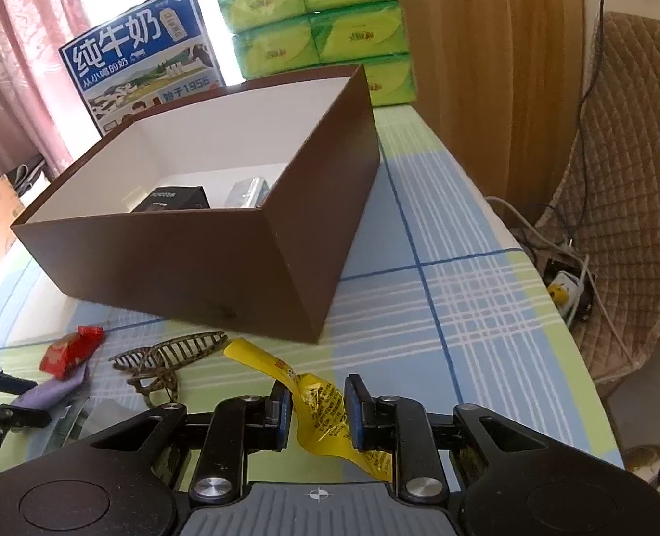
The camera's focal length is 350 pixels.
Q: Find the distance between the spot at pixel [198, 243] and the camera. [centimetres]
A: About 19.8 centimetres from the camera.
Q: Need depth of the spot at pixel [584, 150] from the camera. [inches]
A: The camera is 22.8 inches from the spot at pixel [584, 150].
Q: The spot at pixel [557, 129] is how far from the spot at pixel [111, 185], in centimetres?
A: Estimated: 90.0 centimetres.
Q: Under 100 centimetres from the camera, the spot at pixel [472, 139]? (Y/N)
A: Y
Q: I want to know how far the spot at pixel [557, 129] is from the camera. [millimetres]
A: 682 millimetres from the camera.
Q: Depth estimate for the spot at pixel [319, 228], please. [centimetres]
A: The camera is 23.4 centimetres from the spot at pixel [319, 228].
